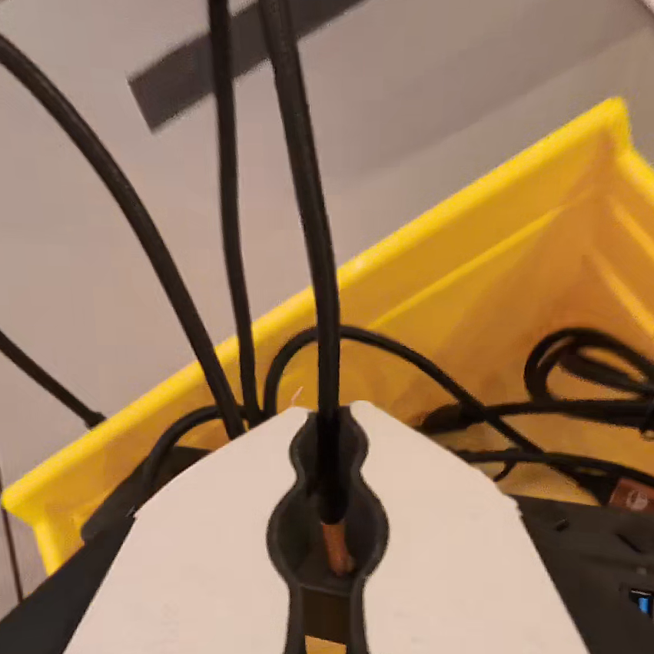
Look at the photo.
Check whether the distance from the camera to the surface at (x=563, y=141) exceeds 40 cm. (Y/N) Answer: N
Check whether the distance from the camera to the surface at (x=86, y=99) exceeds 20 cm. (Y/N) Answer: Y
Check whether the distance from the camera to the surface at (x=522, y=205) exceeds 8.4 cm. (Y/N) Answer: Y
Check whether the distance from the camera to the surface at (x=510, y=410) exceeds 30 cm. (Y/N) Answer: N
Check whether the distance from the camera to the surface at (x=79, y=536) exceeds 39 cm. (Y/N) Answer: N
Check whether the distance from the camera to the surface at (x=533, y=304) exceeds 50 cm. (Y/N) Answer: N
